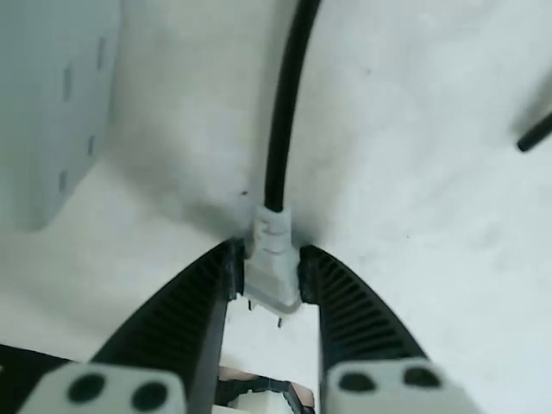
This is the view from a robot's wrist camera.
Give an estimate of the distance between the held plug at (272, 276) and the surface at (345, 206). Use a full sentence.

The actual distance between the held plug at (272, 276) and the surface at (345, 206) is close to 0.032m.

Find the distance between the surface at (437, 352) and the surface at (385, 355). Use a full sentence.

Taking depth into account, the surface at (437, 352) and the surface at (385, 355) are 0.098m apart.

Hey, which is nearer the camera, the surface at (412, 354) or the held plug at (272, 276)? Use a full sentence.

The surface at (412, 354) and the held plug at (272, 276) differ in depth, and the closer of them is the surface at (412, 354).

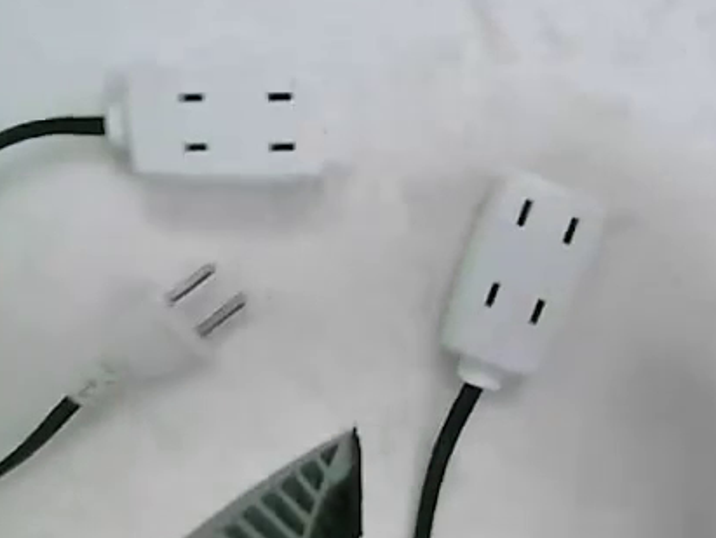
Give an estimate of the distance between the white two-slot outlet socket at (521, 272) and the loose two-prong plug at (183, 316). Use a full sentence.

The actual distance between the white two-slot outlet socket at (521, 272) and the loose two-prong plug at (183, 316) is close to 0.085m.

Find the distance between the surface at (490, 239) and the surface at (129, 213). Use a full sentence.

Taking depth into account, the surface at (490, 239) and the surface at (129, 213) are 0.091m apart.

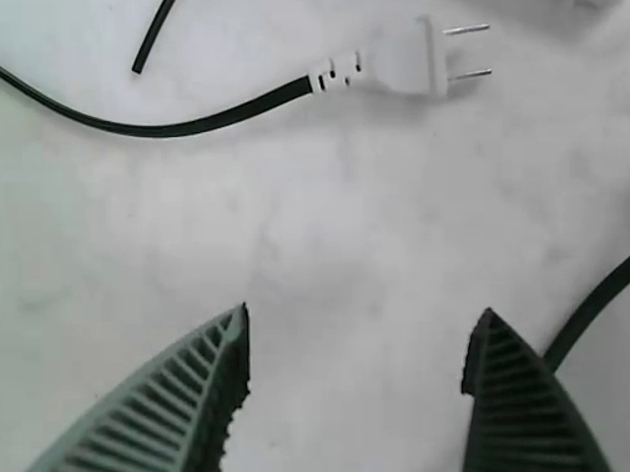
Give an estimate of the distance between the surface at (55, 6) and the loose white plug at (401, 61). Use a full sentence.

The actual distance between the surface at (55, 6) and the loose white plug at (401, 61) is close to 0.104m.

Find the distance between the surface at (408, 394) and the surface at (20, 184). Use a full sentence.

Taking depth into account, the surface at (408, 394) and the surface at (20, 184) are 0.125m apart.

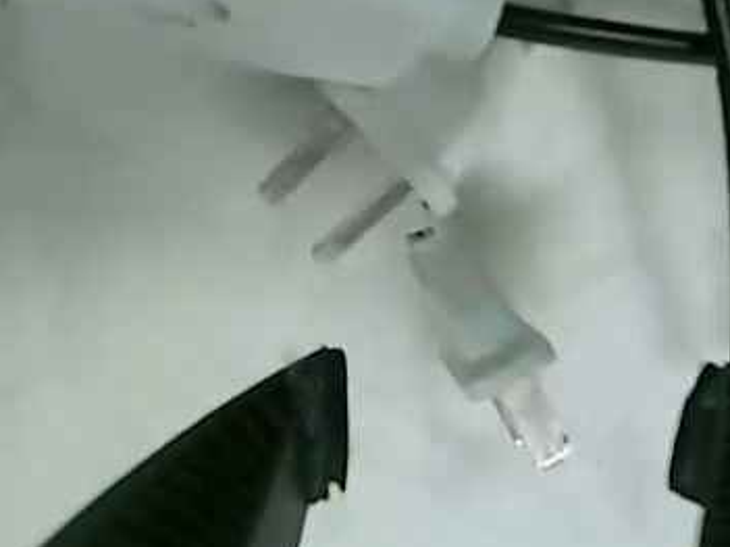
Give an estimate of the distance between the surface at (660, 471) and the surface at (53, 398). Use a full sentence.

The actual distance between the surface at (660, 471) and the surface at (53, 398) is close to 0.112m.

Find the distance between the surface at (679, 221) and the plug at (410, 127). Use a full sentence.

Taking depth into account, the surface at (679, 221) and the plug at (410, 127) are 0.048m apart.

